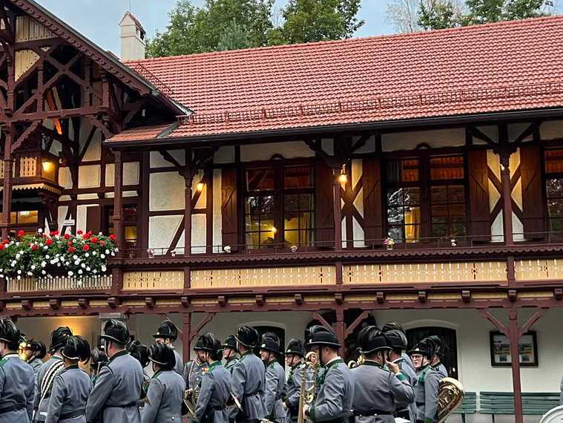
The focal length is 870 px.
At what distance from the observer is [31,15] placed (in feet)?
72.7

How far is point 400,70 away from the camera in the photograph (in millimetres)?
23440

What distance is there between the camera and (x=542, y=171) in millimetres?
20790

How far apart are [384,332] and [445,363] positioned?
11.9 meters

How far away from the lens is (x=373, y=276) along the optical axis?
1963cm

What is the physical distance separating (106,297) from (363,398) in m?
13.5

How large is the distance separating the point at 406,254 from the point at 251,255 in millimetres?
3480

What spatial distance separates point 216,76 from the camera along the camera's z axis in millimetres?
25264

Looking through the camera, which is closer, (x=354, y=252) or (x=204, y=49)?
(x=354, y=252)

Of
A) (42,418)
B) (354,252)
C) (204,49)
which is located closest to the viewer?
(42,418)

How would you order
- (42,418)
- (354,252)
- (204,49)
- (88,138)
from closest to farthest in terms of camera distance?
(42,418) < (354,252) < (88,138) < (204,49)

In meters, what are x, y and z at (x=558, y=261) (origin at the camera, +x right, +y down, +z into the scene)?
(5.77, 1.05, 18.72)

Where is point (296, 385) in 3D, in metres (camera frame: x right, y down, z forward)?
(0.20, 2.42, 12.20)

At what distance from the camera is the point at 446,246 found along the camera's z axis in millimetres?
20757

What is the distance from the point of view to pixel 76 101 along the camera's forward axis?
24.3 m

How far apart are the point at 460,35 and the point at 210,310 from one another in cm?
1117

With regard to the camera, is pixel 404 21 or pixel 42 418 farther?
pixel 404 21

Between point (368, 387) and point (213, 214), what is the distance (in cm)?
1457

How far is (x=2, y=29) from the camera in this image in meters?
22.5

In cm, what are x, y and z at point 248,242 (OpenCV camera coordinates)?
(-84, 78, 2218)

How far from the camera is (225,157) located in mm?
22503

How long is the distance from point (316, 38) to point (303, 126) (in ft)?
67.5

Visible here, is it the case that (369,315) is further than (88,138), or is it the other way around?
(88,138)
